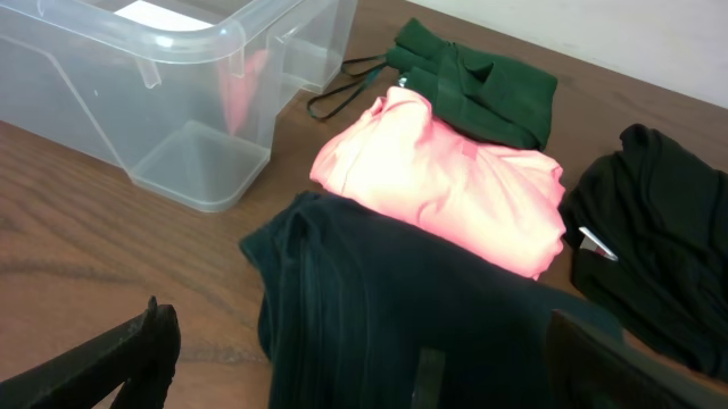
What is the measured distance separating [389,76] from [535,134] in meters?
0.17

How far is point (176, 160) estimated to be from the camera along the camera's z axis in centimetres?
22.0

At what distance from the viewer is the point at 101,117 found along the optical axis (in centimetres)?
21.5

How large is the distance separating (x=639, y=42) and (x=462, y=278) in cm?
50.0

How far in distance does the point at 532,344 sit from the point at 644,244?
5.76 inches

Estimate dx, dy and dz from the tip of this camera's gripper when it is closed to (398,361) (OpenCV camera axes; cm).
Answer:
(1.7, 3.5, 6.7)

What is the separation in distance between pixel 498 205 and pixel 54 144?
1.062ft

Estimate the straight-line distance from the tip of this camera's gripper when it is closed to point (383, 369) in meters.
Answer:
0.08

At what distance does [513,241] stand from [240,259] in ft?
0.56

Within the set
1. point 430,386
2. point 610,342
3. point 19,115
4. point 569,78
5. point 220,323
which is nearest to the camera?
point 610,342

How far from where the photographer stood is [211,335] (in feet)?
0.65

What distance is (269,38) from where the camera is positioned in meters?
0.21

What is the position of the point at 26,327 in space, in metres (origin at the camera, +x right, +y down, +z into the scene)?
(-0.172, 0.064, 0.188)

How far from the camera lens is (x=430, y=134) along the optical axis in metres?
0.27

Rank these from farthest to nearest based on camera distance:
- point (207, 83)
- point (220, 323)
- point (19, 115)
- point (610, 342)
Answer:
point (19, 115)
point (220, 323)
point (207, 83)
point (610, 342)

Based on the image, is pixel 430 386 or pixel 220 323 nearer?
pixel 430 386

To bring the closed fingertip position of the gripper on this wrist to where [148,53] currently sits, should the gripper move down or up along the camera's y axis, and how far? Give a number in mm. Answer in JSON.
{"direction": "up", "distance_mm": 100}

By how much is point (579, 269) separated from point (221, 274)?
24.6cm

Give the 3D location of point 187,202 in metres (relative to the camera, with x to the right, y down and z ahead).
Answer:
(-0.118, 0.000, 0.250)

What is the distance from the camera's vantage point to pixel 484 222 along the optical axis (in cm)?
23.6

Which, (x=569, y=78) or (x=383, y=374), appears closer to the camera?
(x=383, y=374)

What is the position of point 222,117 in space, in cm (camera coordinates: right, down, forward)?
(-7.4, -4.6, 19.8)

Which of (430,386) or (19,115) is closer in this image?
(430,386)

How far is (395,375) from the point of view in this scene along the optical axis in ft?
0.52

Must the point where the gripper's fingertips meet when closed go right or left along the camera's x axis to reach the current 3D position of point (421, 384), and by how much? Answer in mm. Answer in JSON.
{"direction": "right", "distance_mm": 26}

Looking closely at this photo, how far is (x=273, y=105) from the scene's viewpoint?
0.25m

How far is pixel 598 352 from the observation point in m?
0.07
